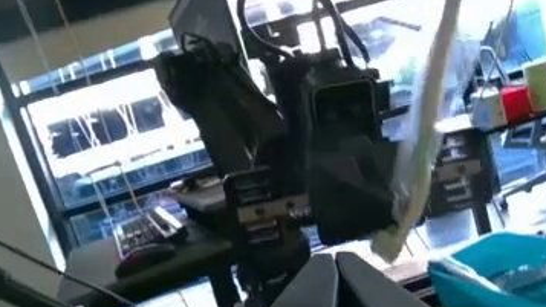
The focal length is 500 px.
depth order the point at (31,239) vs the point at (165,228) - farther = point at (31,239)
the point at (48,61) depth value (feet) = 11.2
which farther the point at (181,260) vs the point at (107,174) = point at (107,174)
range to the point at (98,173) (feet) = 11.5
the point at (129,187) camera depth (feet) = 11.5
